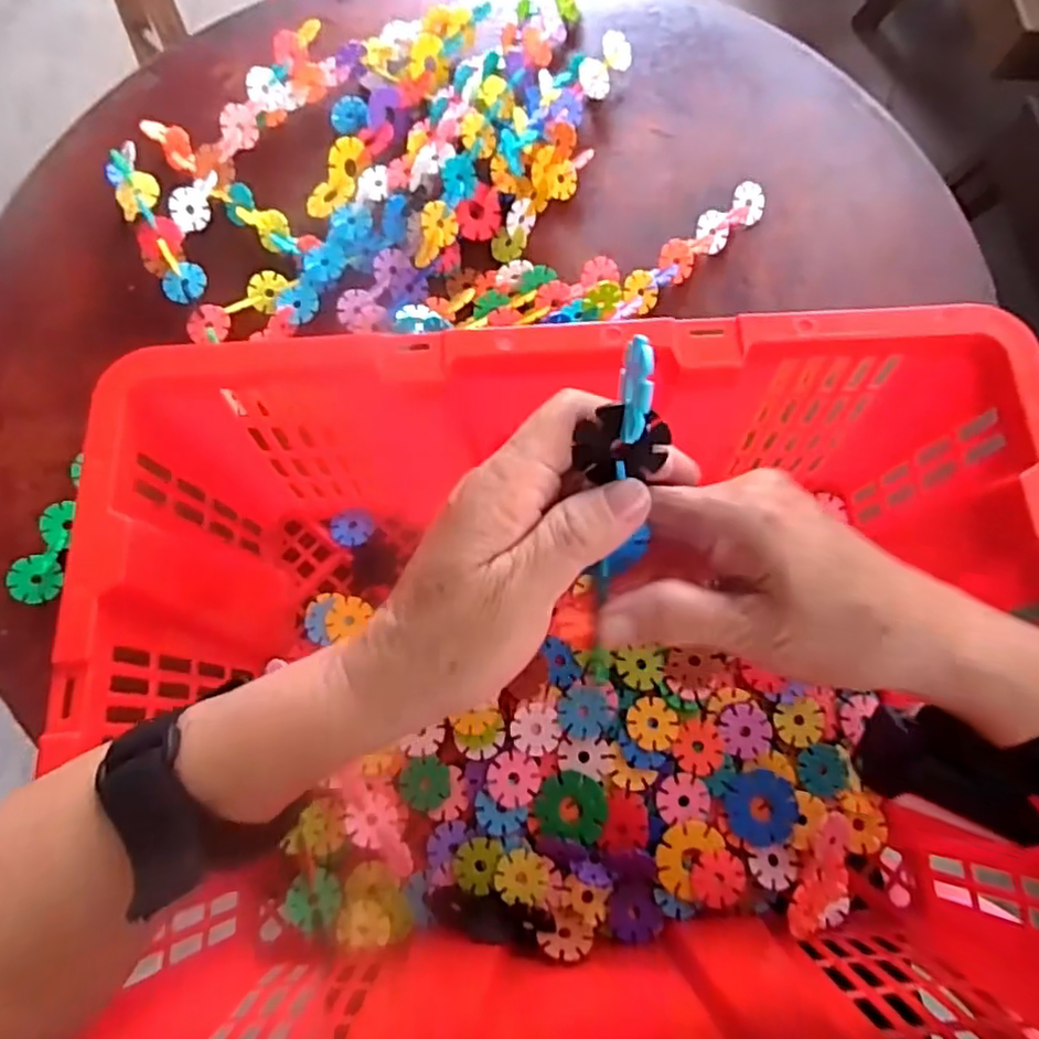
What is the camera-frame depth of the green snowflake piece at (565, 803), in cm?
41.5
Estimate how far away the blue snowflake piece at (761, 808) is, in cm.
41.6
